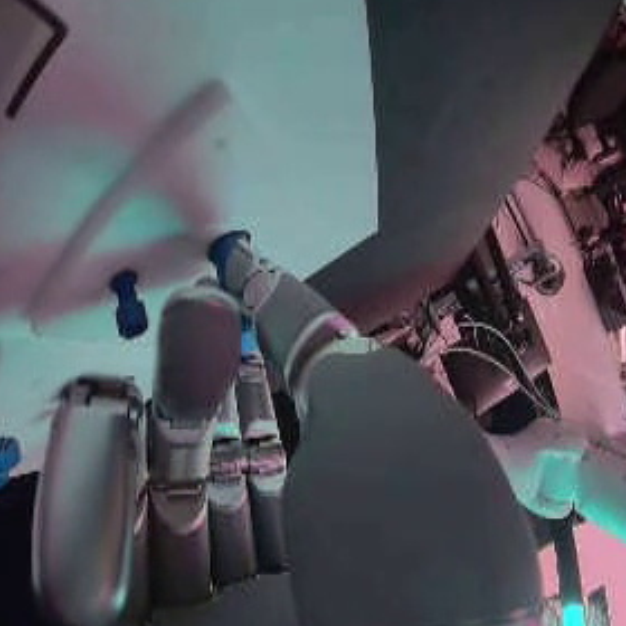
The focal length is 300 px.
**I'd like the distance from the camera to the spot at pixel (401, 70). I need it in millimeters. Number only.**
116

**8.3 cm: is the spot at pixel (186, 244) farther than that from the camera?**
yes

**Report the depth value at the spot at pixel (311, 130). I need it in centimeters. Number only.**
12.2

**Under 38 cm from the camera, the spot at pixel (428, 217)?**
yes

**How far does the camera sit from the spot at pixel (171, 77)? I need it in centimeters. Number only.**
7.4

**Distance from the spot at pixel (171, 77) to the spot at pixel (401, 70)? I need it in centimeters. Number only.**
9.2

